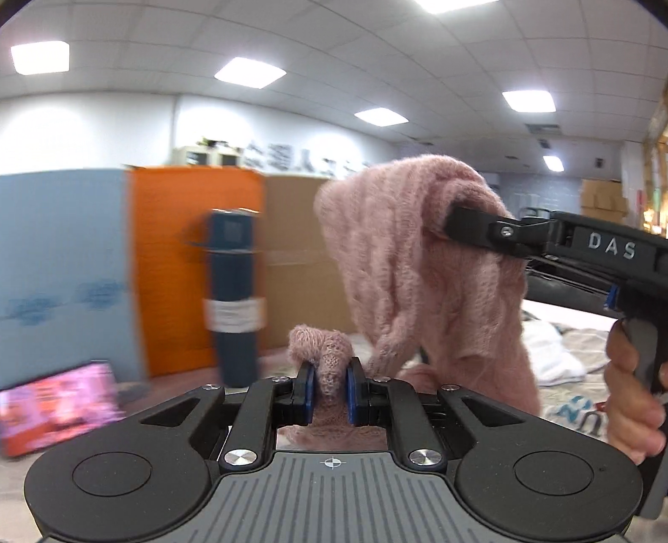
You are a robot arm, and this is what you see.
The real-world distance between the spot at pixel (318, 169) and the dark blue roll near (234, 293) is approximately 5.09 m.
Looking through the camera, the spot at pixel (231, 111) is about 3.95 m away.
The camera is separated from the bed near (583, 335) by 0.43 m.
